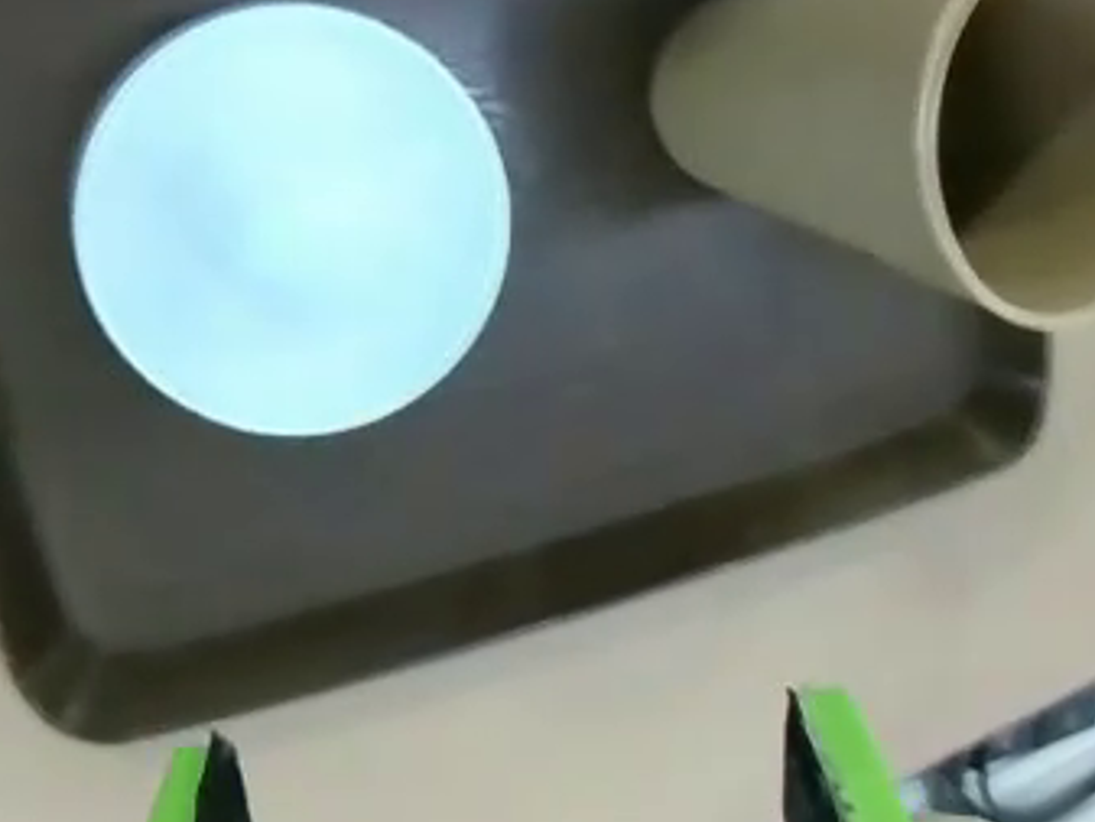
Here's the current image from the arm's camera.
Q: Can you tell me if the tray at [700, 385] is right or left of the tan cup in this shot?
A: Left
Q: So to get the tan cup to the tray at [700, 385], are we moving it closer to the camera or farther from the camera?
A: Farther
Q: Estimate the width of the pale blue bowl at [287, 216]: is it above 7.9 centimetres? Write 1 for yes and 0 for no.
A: 1
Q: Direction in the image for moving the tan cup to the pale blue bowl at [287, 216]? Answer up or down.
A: Down
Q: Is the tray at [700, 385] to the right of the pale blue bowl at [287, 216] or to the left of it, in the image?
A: Right
